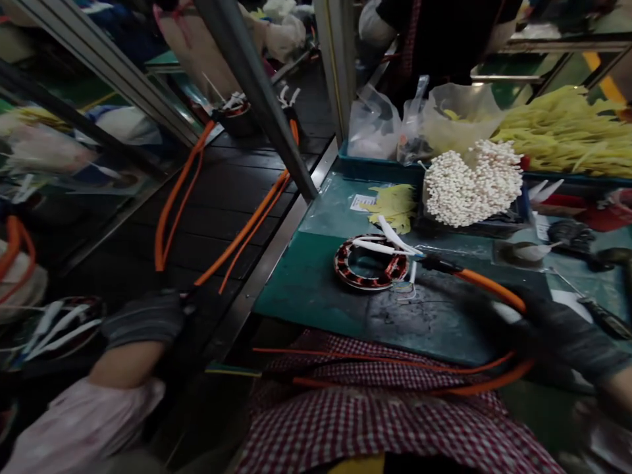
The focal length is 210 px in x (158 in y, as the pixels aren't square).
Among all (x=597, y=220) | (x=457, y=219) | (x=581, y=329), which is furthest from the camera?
(x=597, y=220)

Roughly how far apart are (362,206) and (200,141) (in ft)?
1.875

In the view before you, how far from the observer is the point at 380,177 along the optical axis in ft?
1.622

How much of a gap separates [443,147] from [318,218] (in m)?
0.314

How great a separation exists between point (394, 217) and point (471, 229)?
0.156 meters

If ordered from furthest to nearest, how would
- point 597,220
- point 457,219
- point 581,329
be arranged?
point 597,220 → point 457,219 → point 581,329

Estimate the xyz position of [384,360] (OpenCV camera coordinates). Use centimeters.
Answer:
(13.1, 31.2, 37.5)

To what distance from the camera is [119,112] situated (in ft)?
2.192

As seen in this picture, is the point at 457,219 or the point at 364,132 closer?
the point at 457,219

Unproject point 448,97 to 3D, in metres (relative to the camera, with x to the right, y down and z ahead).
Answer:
(0.270, -0.379, 0.388)

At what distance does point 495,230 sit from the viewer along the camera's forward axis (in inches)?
13.73

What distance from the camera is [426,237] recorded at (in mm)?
404

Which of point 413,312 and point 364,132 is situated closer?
point 413,312

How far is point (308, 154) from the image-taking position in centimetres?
62.1

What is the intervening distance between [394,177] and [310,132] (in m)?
0.394

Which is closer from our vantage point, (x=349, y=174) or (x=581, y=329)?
(x=581, y=329)

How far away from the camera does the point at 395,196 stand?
463mm

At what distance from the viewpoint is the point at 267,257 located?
462 mm

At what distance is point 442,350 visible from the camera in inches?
11.70

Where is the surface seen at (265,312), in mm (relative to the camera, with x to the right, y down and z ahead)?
(-92, 187, 403)

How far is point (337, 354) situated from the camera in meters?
0.380

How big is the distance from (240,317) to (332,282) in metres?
0.190

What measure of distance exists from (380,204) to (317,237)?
0.580 feet
